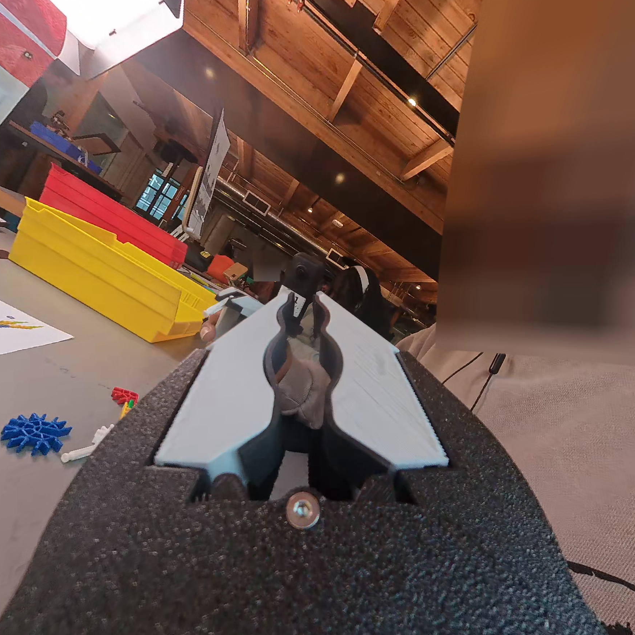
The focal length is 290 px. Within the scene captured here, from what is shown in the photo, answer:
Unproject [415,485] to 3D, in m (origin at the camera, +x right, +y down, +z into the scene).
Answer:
(0.020, 0.035, 0.060)

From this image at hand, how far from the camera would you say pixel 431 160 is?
3506 millimetres

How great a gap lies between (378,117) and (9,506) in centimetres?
443.3

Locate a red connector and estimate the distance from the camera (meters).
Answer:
[124, 393], 0.289 meters

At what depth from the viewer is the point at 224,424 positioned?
0.231 feet

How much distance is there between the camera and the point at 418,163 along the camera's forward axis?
3.778 m

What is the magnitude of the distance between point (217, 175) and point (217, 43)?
3426 mm

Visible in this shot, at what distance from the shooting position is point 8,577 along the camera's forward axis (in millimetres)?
123

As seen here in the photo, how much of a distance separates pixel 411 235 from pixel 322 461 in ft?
14.965

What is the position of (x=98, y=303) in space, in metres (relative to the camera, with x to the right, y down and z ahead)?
(-0.354, -0.023, 0.457)

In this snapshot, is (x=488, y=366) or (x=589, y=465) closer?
(x=589, y=465)

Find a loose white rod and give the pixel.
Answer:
(84, 451)

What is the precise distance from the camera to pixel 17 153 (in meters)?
2.463

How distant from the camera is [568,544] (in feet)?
0.618

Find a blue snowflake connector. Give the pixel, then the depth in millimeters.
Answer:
[34,433], 190 millimeters

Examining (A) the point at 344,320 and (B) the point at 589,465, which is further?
(B) the point at 589,465

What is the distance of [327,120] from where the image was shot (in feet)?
12.666

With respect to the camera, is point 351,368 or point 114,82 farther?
point 114,82

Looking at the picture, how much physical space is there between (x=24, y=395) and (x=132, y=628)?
279 mm

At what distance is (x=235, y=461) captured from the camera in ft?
0.208
